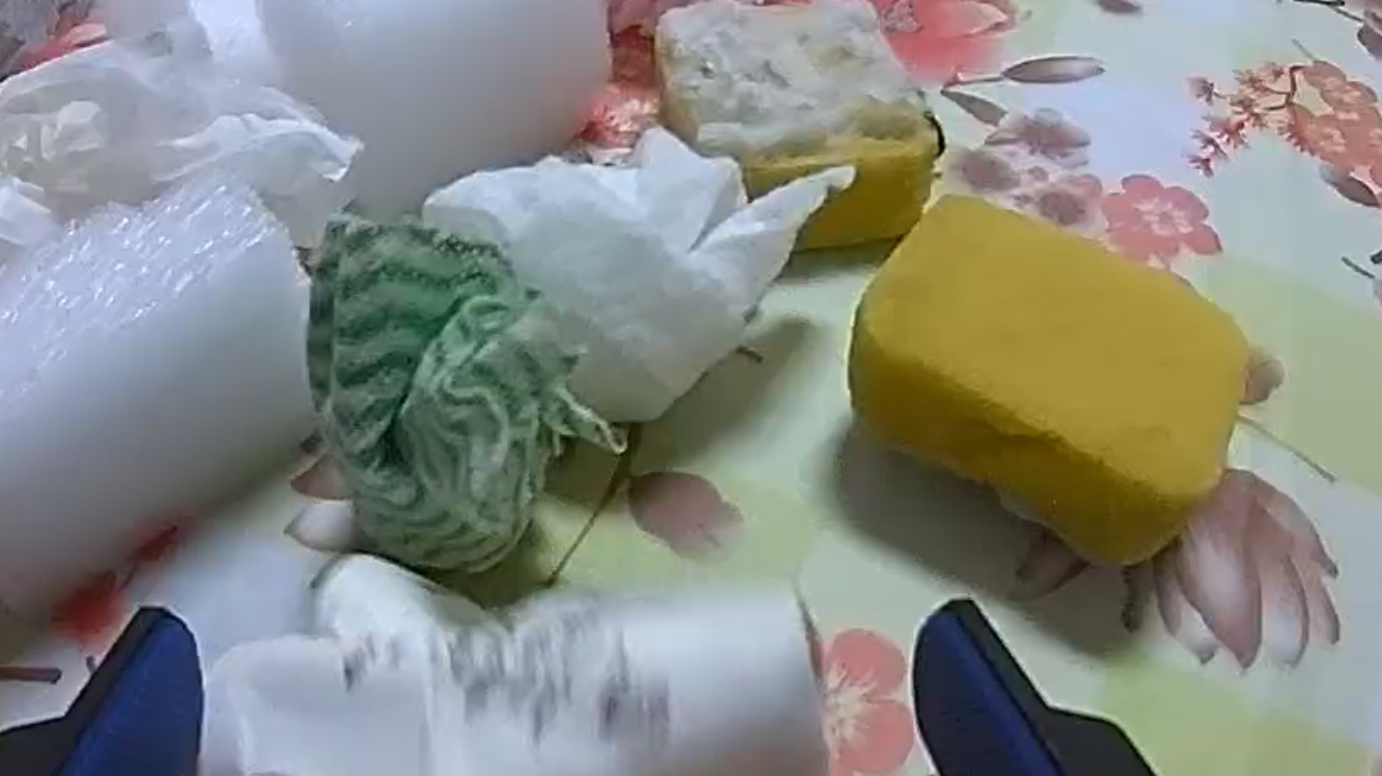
**Assuming the lens faces north, is the tissue at (648,269) east or west of the yellow sponge at (1046,388)?**
west

**Which way, left or right in the camera's view, would the worn sponge at (792,92) move if kicked on the side turned toward the yellow sponge at (1046,388)?**
left

